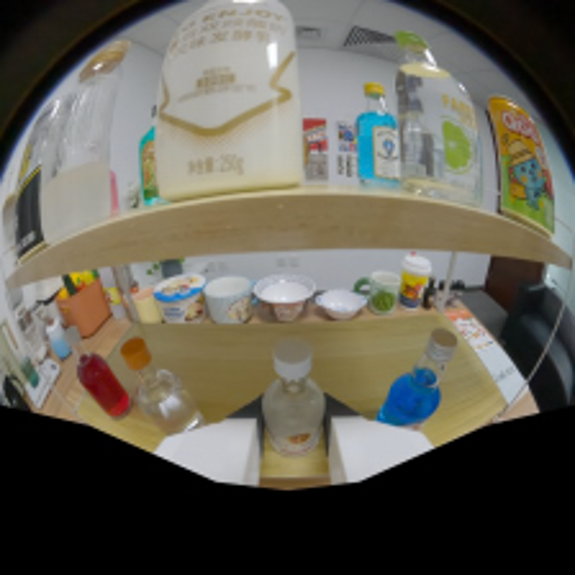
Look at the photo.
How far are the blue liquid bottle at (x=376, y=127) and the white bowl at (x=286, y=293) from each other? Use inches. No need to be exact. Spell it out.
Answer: eighteen inches
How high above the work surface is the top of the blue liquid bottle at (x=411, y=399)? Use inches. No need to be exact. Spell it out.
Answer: four inches
